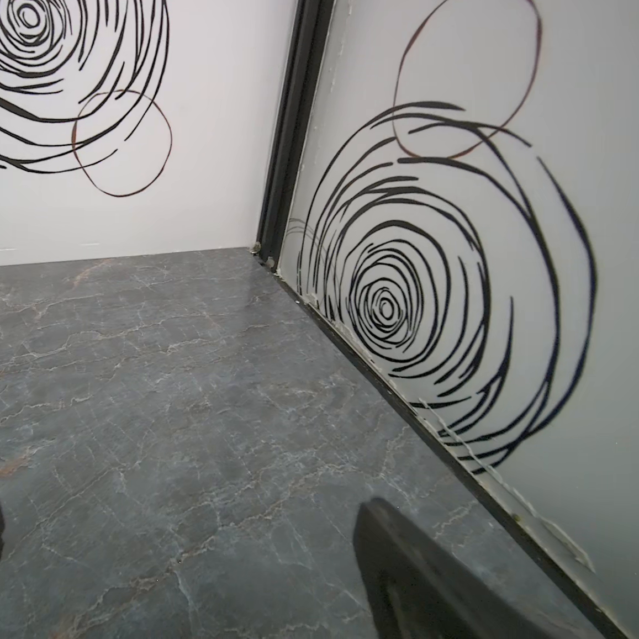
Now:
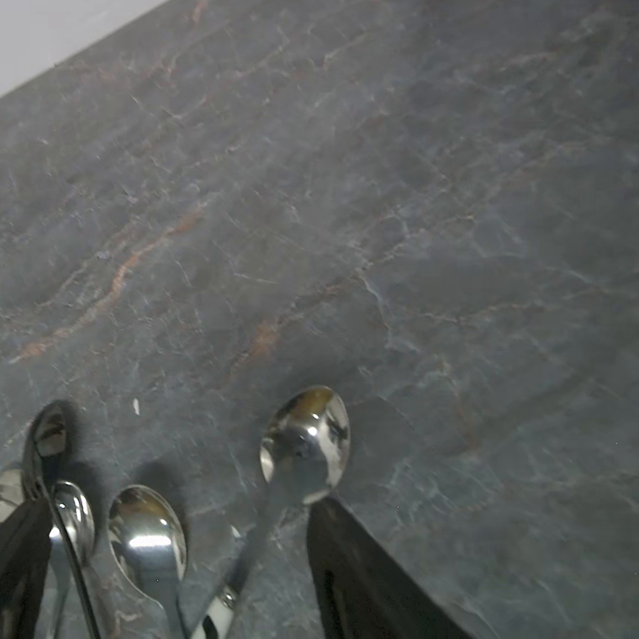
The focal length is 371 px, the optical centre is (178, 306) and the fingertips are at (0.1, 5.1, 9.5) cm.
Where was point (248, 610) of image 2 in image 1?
out of view
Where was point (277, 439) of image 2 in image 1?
out of view
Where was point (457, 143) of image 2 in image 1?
[259, 445]
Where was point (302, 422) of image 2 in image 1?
out of view
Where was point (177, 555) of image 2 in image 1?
out of view
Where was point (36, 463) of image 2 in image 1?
out of view
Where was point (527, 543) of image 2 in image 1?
out of view
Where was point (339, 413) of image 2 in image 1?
out of view
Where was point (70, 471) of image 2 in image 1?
out of view
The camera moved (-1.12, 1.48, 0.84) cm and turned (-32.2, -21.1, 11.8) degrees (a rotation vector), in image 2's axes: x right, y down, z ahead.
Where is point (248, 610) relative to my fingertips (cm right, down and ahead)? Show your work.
Same point in image 1: out of view, so can't triangulate
Depth ≈ 16.7 cm
Right of the camera ≈ 3.2 cm
Down from the camera ≈ 12.8 cm
From the fingertips = (right, down, depth) - fingertips = (3.2, 12.8, 16.7) - (0.1, 5.1, 9.5) = (3.1, 7.7, 7.2) cm
Would the fingertips close on that exact spot? no
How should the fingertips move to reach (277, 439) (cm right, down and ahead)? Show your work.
Same point in image 1: out of view, so can't triangulate
Depth ≈ 17.6 cm
Right of the camera ≈ 4.7 cm
Down from the camera ≈ 5.9 cm
From the fingertips = (right, down, depth) - fingertips = (4.7, 5.9, 17.6) - (0.1, 5.1, 9.5) = (4.6, 0.8, 8.1) cm
Would the fingertips close on that exact spot? no
